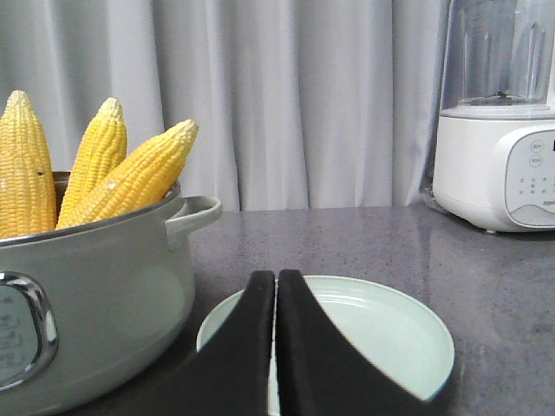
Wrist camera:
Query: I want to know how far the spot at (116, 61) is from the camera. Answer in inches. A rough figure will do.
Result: 29in
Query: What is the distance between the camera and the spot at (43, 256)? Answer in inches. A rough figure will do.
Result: 10in
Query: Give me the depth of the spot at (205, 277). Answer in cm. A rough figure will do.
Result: 52cm
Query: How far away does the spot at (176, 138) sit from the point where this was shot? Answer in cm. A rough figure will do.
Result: 36cm
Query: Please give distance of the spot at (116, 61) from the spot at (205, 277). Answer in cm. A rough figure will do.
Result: 43cm
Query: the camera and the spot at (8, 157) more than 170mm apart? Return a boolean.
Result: true
